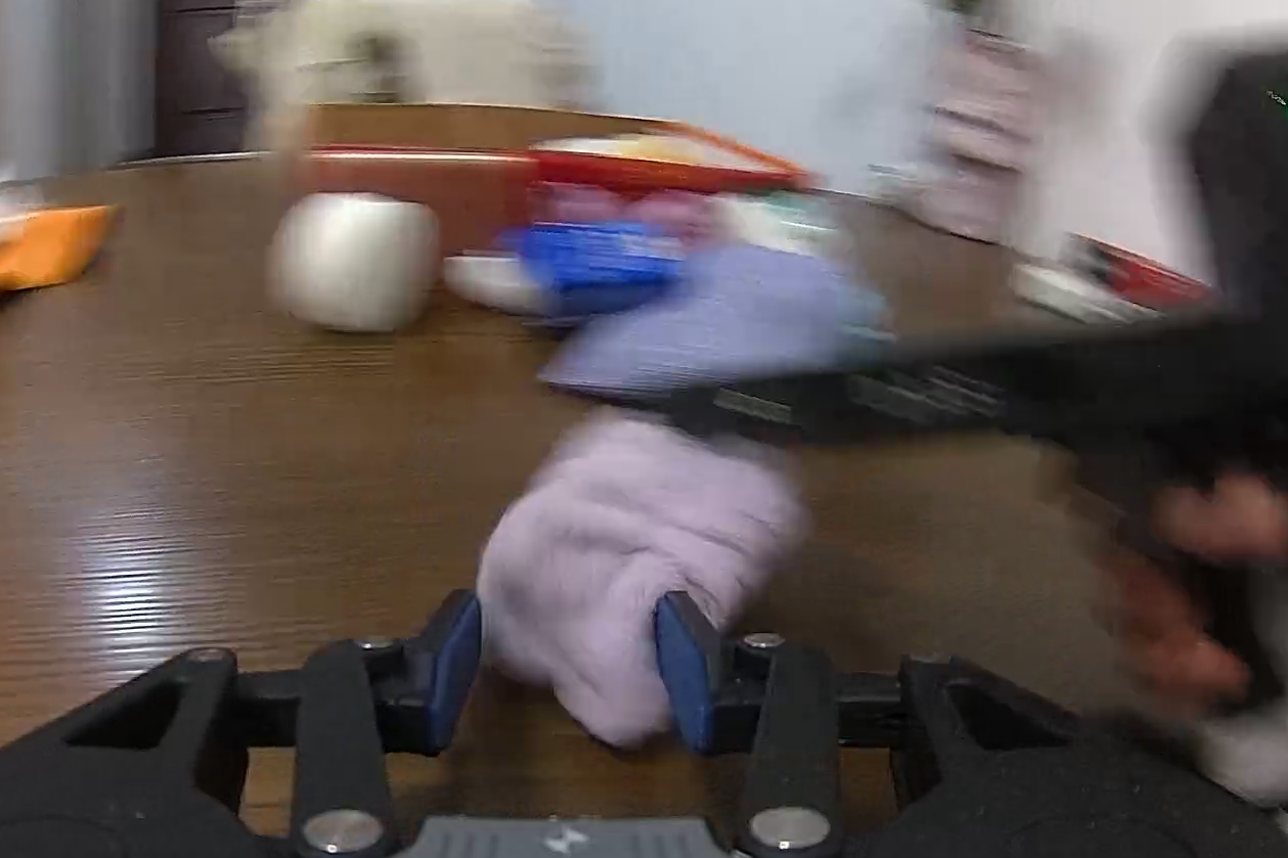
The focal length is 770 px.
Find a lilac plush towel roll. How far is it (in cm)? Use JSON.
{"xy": [637, 511], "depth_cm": 15.8}
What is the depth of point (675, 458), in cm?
16.9
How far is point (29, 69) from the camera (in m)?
2.214
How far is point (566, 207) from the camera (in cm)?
40.1
